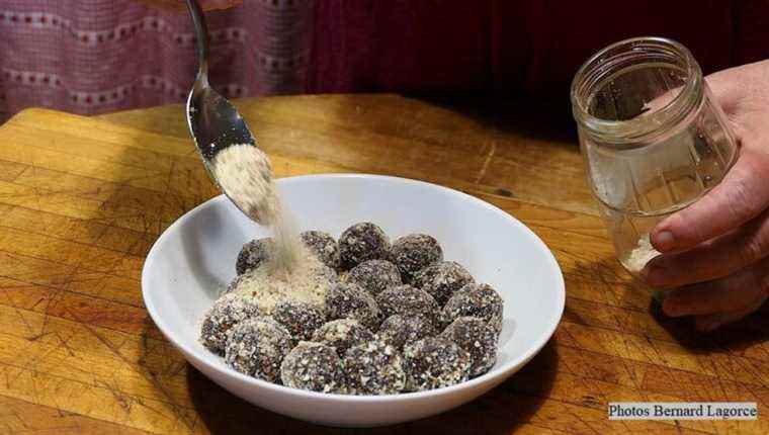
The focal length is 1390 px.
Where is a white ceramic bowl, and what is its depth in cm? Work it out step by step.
Position in the image: (333, 211)
Endpoints: (142, 284), (561, 281)
Size in the image = √((561 − 142)² + (284 − 281)²) = 419 px
Physical size ≈ 21.3 cm
Distance from the camera = focal length × physical size / size in the image = 1390 × 21.3 / 419 = 70.7 cm
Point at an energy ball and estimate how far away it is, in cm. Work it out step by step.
Position in the image: (435, 364)
Endpoints: (405, 366), (470, 361)
Size in the image = √((470 − 405)² + (366 − 361)²) = 65 px
Physical size ≈ 2.9 cm
Distance from the camera = focal length × physical size / size in the image = 1390 × 2.9 / 65 = 62.0 cm
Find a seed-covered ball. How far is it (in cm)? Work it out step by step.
Position in the image: (258, 347)
Endpoints: (225, 352), (292, 344)
Size in the image = √((292 − 225)² + (352 − 344)²) = 67 px
Physical size ≈ 3.1 cm
Distance from the camera = focal length × physical size / size in the image = 1390 × 3.1 / 67 = 64.3 cm
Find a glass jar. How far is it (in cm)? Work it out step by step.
Position in the image: (648, 139)
Endpoints: (642, 268), (646, 37)
Size in the image = √((646 − 642)² + (268 − 37)²) = 231 px
Physical size ≈ 10.8 cm
Distance from the camera = focal length × physical size / size in the image = 1390 × 10.8 / 231 = 65.0 cm
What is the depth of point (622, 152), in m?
0.642
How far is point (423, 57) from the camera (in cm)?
91.5
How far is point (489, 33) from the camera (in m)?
0.896
